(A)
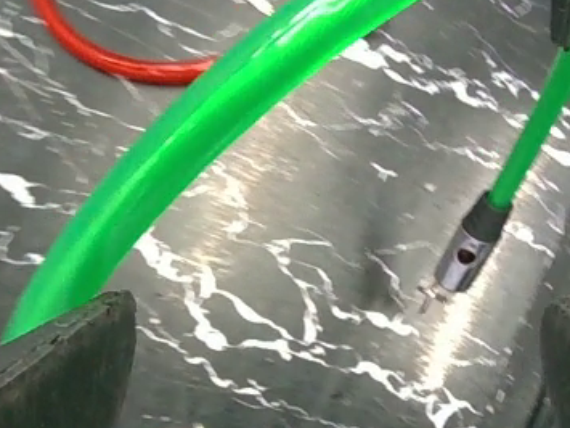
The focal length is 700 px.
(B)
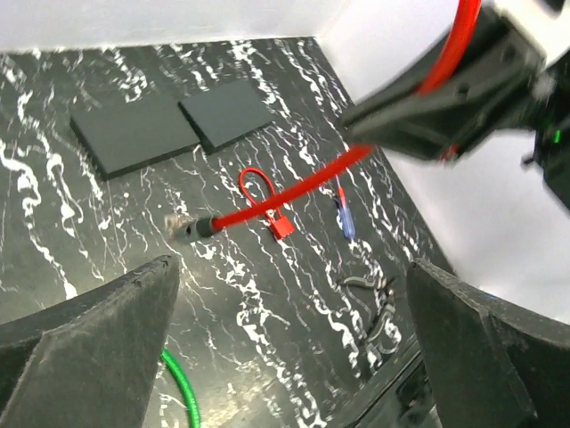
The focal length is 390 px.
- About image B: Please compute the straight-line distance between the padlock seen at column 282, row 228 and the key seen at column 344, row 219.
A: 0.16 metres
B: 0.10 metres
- A
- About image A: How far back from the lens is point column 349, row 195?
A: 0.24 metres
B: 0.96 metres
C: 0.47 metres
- C
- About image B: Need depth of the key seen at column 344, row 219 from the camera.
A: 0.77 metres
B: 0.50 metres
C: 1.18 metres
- A
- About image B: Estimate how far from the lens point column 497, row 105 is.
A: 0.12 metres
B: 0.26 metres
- B
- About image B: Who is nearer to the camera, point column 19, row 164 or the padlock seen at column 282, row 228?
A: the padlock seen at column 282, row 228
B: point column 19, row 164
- B
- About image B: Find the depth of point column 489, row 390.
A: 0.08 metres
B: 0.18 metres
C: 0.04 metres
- A
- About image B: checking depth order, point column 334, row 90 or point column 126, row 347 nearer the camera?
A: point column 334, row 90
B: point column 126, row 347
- B
